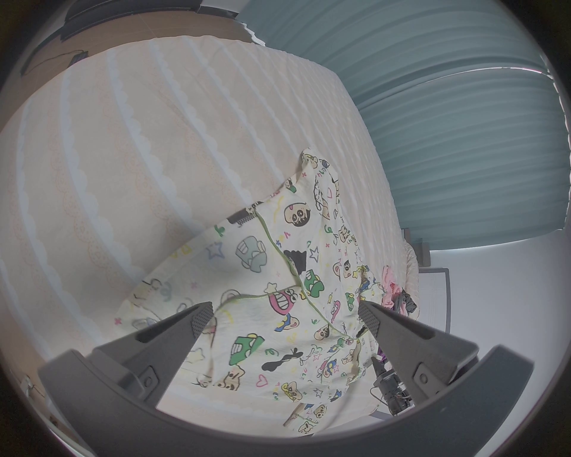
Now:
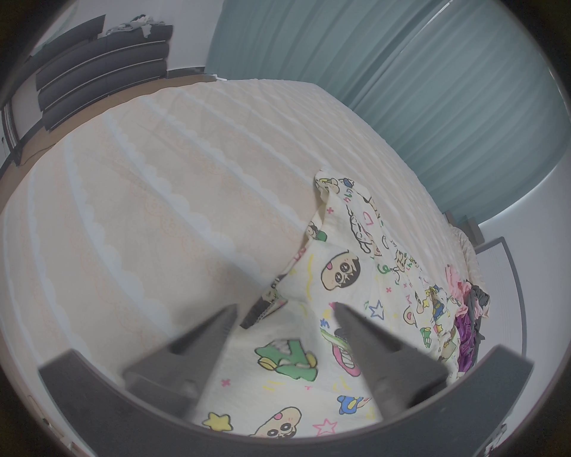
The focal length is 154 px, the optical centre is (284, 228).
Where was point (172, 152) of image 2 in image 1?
[209, 101]
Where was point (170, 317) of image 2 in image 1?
[191, 213]
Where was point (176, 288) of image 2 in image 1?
[200, 196]
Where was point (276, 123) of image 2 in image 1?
[289, 103]
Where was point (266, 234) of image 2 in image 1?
[261, 182]
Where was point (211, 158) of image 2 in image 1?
[237, 117]
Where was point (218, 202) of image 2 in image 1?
[236, 150]
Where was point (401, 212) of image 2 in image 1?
[360, 207]
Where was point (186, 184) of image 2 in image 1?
[217, 131]
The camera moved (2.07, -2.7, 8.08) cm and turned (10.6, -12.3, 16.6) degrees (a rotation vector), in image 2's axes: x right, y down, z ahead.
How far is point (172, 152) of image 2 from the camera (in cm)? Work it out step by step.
Same point in image 1: (209, 101)
Lens distortion: too large to triangulate
Estimated depth ≈ 14.6 cm
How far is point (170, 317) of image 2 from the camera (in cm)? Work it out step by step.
Same point in image 1: (191, 213)
Lens distortion: too large to triangulate
Estimated depth ≈ 8.7 cm
